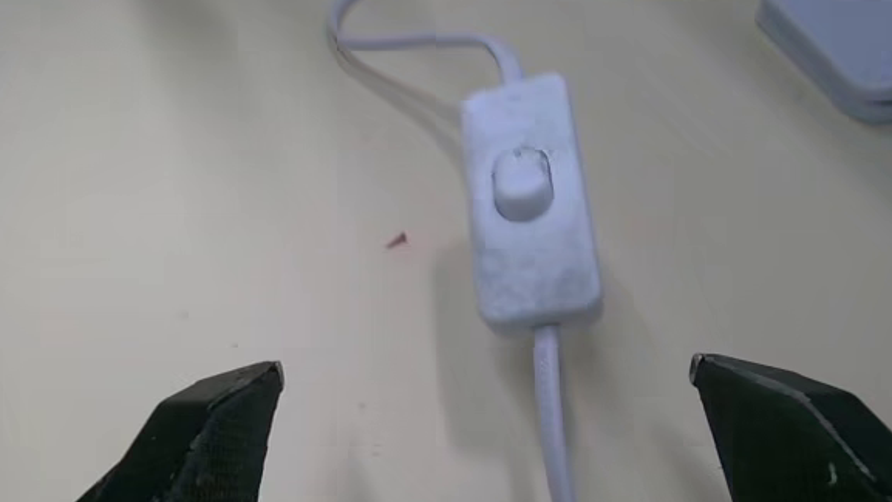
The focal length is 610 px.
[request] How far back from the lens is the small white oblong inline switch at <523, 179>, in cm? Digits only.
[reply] 12.8
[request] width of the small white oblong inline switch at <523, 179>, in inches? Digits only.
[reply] 0.5
